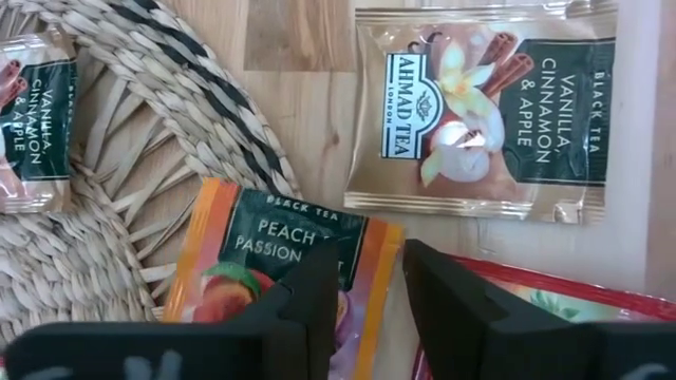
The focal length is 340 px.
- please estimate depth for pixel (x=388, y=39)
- About 0.112 metres
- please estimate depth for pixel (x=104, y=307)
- About 0.122 metres
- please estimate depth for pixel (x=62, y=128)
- About 0.121 metres
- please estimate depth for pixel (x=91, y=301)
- About 0.123 metres
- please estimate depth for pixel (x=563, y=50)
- About 0.103 metres
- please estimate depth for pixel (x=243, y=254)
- About 0.108 metres
